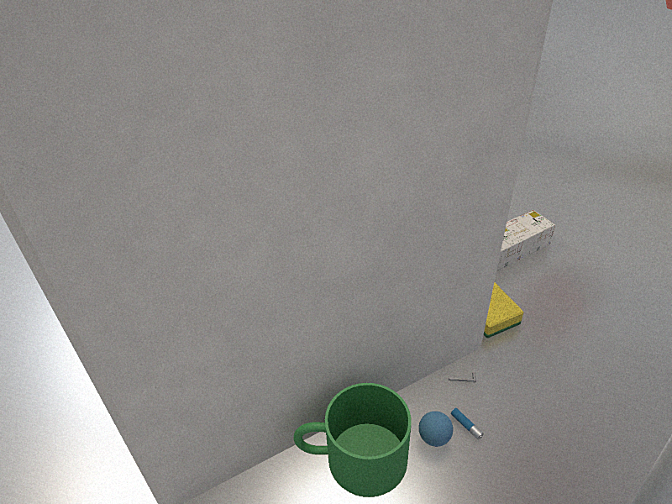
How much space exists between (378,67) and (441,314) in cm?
34.1

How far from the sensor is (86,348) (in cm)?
44.5

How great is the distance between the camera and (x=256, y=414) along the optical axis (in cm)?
61.0

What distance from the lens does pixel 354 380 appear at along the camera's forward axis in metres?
0.668

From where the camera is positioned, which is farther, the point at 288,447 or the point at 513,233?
the point at 513,233

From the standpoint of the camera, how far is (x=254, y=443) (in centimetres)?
64.0

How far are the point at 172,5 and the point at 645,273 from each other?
804 millimetres

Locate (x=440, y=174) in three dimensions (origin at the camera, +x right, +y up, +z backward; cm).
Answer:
(9.7, 7.2, -53.4)

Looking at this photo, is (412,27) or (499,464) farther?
(499,464)

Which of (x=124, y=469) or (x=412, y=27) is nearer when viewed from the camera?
(x=412, y=27)

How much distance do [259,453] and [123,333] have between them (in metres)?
0.274

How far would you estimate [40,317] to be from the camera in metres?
0.855

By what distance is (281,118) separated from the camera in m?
0.413

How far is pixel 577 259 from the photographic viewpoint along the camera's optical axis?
2.965 ft

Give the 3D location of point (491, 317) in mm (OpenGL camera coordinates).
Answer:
(213, -90, -788)

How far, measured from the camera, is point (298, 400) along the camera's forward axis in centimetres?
63.4

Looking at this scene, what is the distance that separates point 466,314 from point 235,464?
324 millimetres
